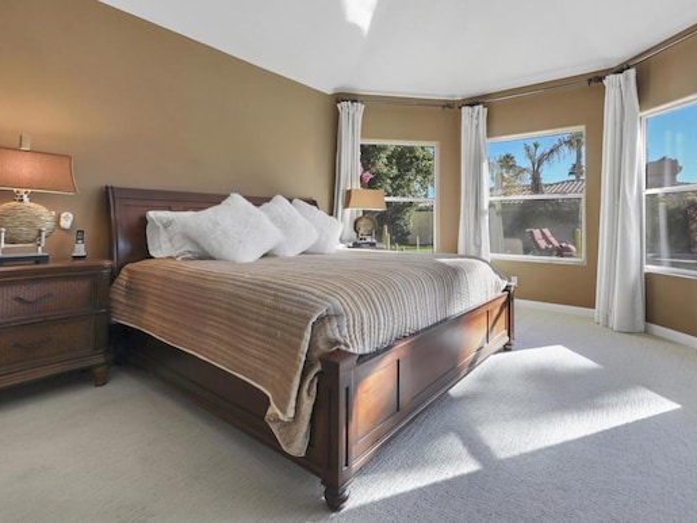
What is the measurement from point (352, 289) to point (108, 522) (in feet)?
3.80

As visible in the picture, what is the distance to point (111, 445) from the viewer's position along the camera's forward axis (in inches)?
72.4

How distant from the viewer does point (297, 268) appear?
2136mm

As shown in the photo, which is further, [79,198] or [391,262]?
[79,198]

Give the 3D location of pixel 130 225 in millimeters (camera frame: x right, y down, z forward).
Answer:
(-1643, -274, 3011)

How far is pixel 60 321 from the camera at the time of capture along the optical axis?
236 centimetres

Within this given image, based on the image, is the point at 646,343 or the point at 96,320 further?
the point at 646,343

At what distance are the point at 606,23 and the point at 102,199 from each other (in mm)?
4552

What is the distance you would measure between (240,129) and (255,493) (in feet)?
10.8

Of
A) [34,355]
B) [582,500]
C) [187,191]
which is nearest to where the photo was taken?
[582,500]

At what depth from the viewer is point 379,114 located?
4.88m

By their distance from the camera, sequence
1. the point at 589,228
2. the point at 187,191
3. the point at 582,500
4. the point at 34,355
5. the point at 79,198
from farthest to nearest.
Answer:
the point at 589,228 → the point at 187,191 → the point at 79,198 → the point at 34,355 → the point at 582,500

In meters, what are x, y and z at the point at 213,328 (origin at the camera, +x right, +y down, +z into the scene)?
(-0.63, 0.31, 1.84)

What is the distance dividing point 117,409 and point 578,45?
4967 millimetres

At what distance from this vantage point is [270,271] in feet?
6.67

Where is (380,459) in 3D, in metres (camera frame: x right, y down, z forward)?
(0.15, 0.86, 1.66)

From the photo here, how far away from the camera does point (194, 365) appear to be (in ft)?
6.76

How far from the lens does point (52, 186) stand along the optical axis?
2388 millimetres

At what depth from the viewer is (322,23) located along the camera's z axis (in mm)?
3830

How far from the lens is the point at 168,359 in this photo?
7.48 feet

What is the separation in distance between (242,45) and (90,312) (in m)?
2.73

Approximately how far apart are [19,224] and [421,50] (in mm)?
3922

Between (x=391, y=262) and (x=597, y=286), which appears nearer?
(x=391, y=262)
